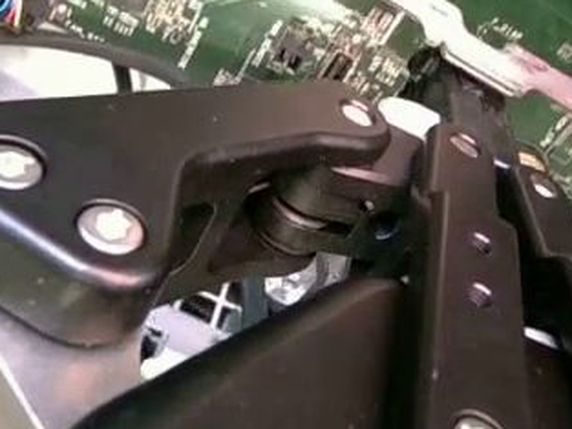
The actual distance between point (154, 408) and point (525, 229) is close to 2.8 in.
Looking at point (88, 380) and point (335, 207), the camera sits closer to point (88, 380).
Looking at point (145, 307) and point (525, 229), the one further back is point (525, 229).
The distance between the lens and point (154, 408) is 2.6 in.
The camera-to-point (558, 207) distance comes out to 4.9 in.
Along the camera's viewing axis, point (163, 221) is 3.1 in out.
